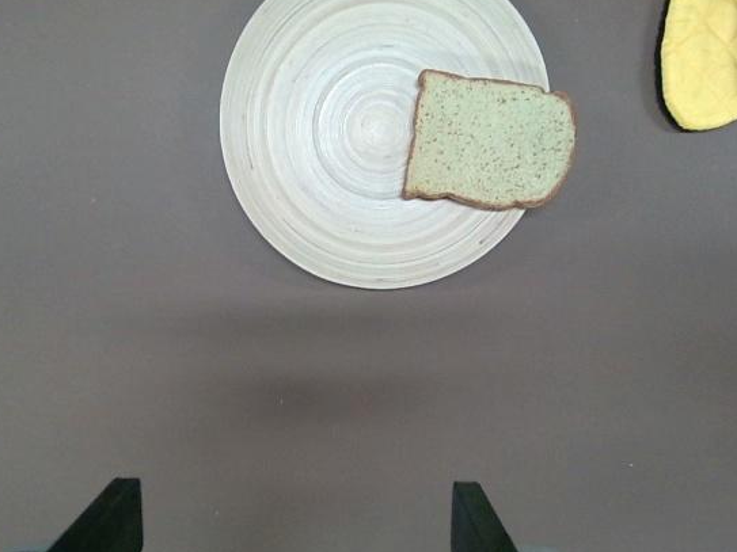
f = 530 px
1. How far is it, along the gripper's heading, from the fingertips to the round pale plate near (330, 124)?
358 mm.
